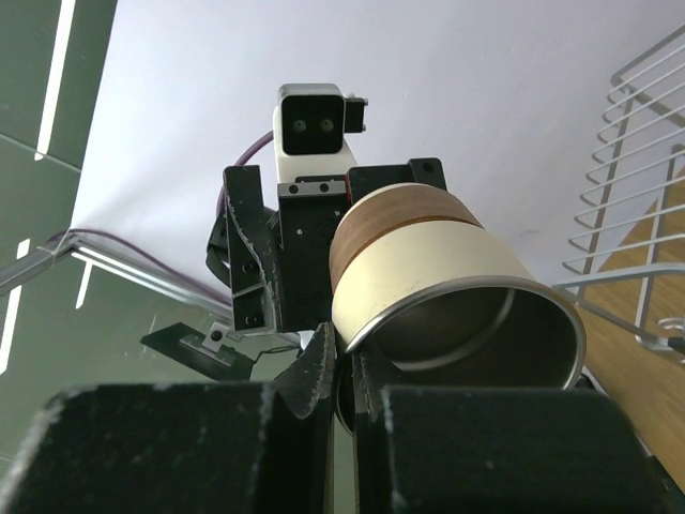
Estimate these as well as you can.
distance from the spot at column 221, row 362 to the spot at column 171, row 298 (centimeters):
17
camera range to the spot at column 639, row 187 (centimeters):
73
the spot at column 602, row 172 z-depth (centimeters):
72
